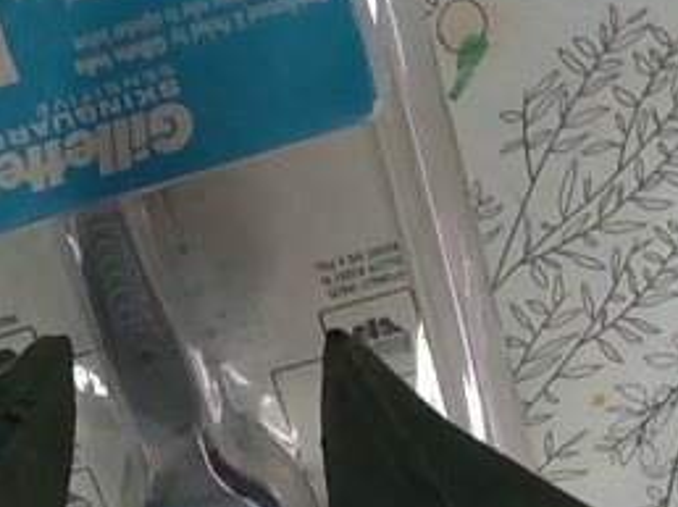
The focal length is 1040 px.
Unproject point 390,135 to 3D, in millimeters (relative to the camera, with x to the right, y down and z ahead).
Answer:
(8, -19, 164)

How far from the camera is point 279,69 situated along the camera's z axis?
137mm

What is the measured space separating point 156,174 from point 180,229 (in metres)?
0.026

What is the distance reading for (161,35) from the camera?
0.134 meters

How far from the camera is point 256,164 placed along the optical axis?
163mm

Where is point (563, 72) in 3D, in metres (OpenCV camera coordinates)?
(0.035, -0.029, 0.168)

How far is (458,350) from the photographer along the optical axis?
0.179 metres

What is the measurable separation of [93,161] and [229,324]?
0.045 metres

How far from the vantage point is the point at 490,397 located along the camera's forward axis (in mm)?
183

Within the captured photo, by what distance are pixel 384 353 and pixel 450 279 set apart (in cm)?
1.7

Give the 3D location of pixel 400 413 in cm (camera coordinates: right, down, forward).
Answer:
(0.6, 1.7, 11.2)

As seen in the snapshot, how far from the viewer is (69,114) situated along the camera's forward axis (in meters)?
0.135

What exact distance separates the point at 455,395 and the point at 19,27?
0.096m

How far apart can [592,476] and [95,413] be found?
0.090 metres

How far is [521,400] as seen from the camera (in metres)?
0.187

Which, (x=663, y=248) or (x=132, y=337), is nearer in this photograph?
(x=132, y=337)

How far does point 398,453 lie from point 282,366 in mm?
79

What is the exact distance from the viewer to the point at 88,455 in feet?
0.584

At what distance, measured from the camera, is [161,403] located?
16.7 cm
